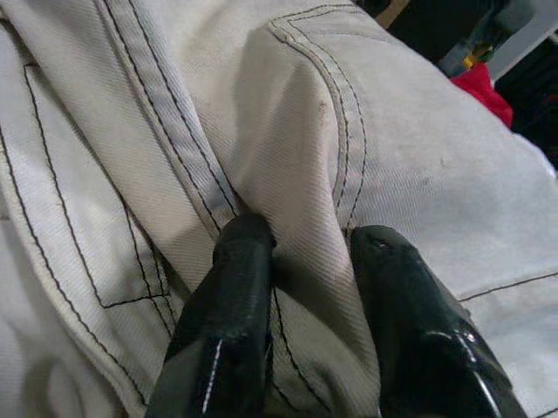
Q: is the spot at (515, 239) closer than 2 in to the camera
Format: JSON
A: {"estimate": false}
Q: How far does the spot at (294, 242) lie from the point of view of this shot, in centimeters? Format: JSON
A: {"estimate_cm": 8.2}
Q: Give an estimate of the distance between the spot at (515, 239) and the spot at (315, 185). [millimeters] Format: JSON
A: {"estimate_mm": 80}
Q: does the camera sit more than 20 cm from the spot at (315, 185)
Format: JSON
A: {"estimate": false}
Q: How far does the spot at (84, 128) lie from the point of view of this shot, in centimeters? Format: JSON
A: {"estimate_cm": 9.3}
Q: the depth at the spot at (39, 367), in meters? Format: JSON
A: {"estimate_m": 0.075}
